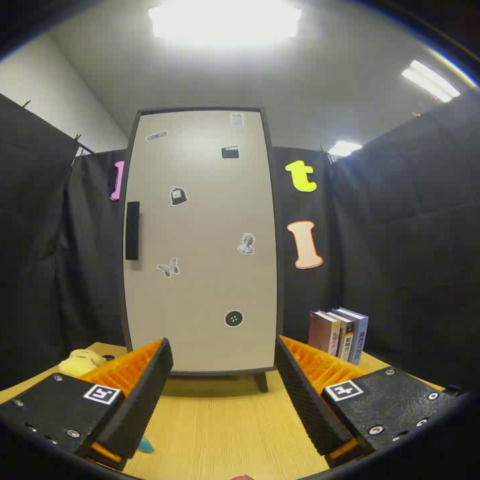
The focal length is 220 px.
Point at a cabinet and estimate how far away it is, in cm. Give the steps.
Location: (201, 240)
Opposite edges: (123, 242), (275, 240)
Size in pixels = sqrt((275 - 123)^2 + (242 - 240)^2) = 152 px
Actual size: about 33.8 cm
Depth = focal length * actual size / size in pixels = 220 * 33.8 / 152 = 48.9 cm
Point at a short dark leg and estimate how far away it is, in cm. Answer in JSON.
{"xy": [262, 381], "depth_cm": 54.6}
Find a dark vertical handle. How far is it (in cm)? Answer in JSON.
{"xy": [132, 230], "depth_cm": 44.8}
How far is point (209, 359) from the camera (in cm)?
43.9
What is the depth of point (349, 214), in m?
1.074
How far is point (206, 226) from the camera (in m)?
0.477
